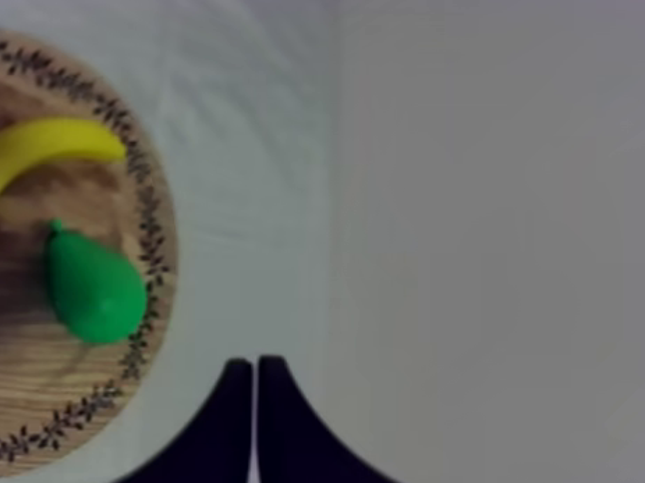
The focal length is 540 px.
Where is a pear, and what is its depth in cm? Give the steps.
Location: (94, 286)
Edge pixels: (69, 329), (107, 248)
Size in the image = sqrt((107 - 69)**2 + (329 - 248)**2) = 89 px
Physical size ~ 5.8 cm
Depth = focal length * physical size / size in the image = 540 * 5.8 / 89 = 35.2 cm
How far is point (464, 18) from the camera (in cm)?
49.7
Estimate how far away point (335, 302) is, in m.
0.566
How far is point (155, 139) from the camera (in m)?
0.419
